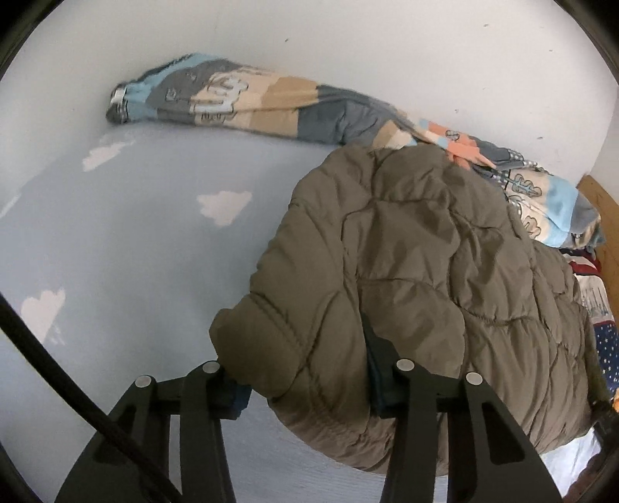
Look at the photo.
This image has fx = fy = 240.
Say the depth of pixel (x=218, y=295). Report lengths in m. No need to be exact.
0.23 m from the camera.
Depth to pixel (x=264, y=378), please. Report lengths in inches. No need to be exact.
It's about 3 in away.
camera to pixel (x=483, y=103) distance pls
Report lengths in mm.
603 mm from the camera.
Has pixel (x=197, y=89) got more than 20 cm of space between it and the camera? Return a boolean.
true
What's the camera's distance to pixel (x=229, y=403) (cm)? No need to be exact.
I'd estimate 6 cm.
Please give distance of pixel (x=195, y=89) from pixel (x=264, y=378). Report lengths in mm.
About 659 mm.
